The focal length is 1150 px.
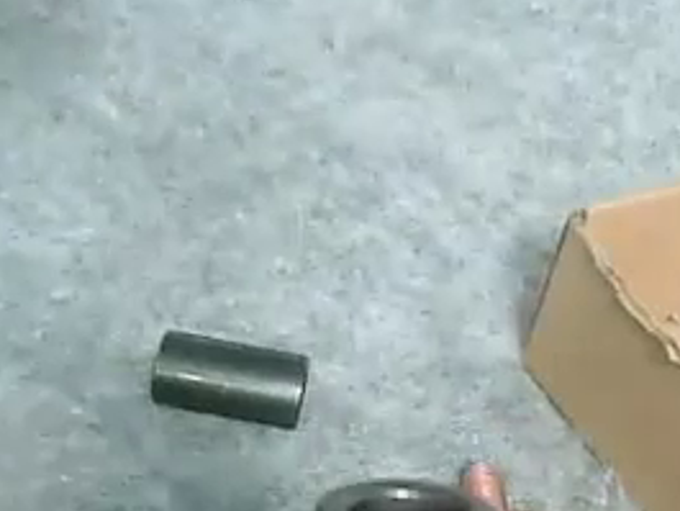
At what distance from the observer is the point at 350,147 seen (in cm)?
38.0

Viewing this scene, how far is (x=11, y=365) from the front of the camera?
0.284m

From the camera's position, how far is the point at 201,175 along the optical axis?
1.162ft

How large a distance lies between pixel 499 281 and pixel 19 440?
0.145 meters

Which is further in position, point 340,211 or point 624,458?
point 340,211

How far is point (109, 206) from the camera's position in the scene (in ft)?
1.098

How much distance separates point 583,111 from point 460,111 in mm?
50

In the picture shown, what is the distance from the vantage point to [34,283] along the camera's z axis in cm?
30.6

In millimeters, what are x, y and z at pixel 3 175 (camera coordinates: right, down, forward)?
(-92, -21, 336)

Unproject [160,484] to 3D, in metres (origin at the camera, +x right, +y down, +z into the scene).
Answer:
(-0.041, 0.052, 0.264)

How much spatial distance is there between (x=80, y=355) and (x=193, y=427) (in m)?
0.034

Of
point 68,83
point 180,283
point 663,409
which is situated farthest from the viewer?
point 68,83

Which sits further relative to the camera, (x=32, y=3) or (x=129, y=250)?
(x=32, y=3)

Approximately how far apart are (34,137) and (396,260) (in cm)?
11.0

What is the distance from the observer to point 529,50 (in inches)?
17.87

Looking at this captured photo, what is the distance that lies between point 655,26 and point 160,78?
0.219 metres

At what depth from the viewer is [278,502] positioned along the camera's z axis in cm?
26.5

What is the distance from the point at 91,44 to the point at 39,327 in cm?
13.2

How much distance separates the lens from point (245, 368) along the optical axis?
28.4 cm

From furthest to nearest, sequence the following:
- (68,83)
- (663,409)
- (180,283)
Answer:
(68,83), (180,283), (663,409)

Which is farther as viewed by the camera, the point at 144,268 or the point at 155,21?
the point at 155,21

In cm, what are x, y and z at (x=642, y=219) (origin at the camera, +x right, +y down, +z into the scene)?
(7.8, -1.0, 29.7)

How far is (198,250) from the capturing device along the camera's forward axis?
0.328m
